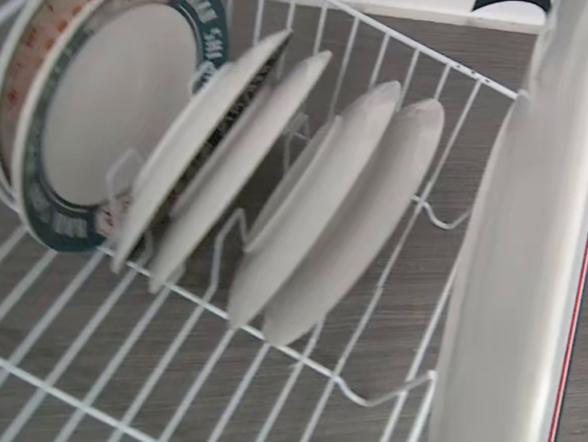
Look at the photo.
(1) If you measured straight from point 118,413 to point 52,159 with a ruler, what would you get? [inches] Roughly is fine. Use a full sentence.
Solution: Measured in 3D, the distance from point 118,413 to point 52,159 is 6 inches.
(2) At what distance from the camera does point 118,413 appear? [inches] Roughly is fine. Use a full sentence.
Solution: Point 118,413 sits 15 inches from the camera.
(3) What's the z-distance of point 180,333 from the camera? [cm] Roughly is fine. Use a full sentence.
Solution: Point 180,333 has a depth from the camera of 41 centimeters.
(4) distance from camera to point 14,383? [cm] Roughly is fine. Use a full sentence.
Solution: In this image, the depth of point 14,383 is roughly 40 centimeters.
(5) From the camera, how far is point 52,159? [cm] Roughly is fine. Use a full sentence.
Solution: Point 52,159 is at a depth of 35 centimeters.
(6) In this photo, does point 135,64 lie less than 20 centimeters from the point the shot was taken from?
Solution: no
